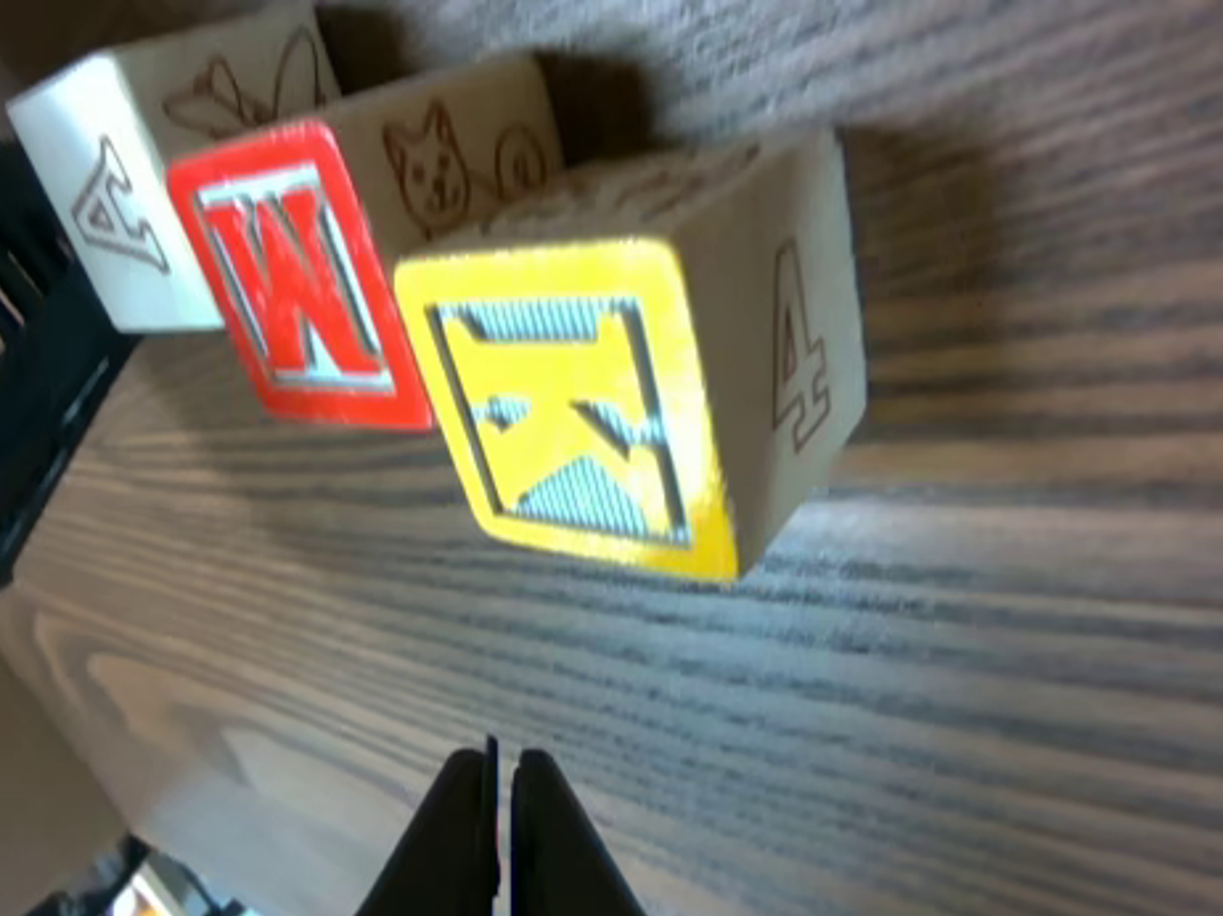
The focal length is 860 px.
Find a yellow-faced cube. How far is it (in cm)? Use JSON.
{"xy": [636, 332], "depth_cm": 6.2}
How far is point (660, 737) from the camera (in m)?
0.141
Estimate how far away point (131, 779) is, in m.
0.486
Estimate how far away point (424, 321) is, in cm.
7.5
